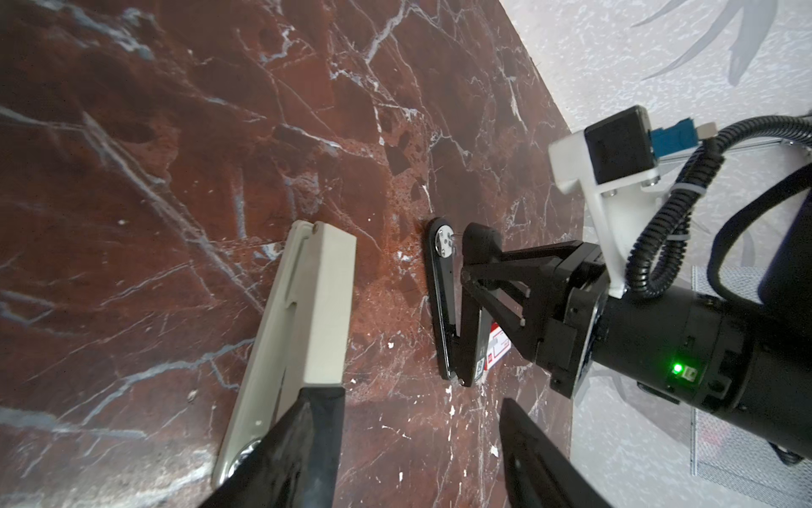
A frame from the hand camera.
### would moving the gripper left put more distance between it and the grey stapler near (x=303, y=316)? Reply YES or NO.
NO

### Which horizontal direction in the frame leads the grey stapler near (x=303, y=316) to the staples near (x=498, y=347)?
right

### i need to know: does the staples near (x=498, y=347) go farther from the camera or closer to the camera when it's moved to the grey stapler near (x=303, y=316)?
closer

